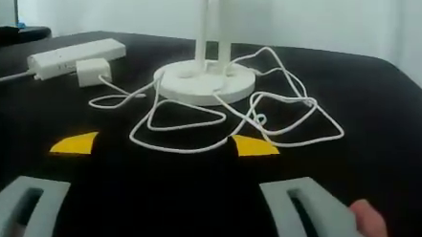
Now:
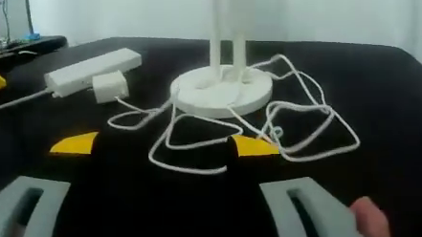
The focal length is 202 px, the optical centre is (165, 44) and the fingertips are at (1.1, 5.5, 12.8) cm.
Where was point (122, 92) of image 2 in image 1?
[105, 75]
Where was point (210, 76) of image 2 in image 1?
[194, 68]
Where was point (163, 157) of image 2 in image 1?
[143, 137]
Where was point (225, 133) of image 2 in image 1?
[209, 118]
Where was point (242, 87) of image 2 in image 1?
[226, 79]
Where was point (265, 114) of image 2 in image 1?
[249, 102]
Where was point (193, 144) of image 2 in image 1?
[175, 127]
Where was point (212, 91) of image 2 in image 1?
[196, 80]
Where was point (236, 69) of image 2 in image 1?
[221, 63]
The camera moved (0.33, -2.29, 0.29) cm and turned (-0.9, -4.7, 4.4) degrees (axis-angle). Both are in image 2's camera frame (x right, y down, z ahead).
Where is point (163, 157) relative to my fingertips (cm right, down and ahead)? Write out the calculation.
Same point in image 1: (143, 137)
Lens distortion: too large to triangulate
Depth: about 16.5 cm
Right of the camera: about -0.2 cm
Down from the camera: about 10.3 cm
From the fingertips = (right, down, depth) - fingertips = (-0.2, 10.3, 16.5) - (1.1, 5.5, 12.8) = (-1.3, 4.8, 3.7) cm
Would closing now pinch that exact spot? no
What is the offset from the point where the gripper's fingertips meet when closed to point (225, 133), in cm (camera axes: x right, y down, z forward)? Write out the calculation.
Same point in image 1: (209, 118)
Lens distortion: too large to triangulate
Depth: about 18.7 cm
Right of the camera: about 6.2 cm
Down from the camera: about 9.1 cm
From the fingertips = (right, down, depth) - fingertips = (6.2, 9.1, 18.7) - (1.1, 5.5, 12.8) = (5.1, 3.6, 5.9) cm
Would closing now pinch that exact spot? no
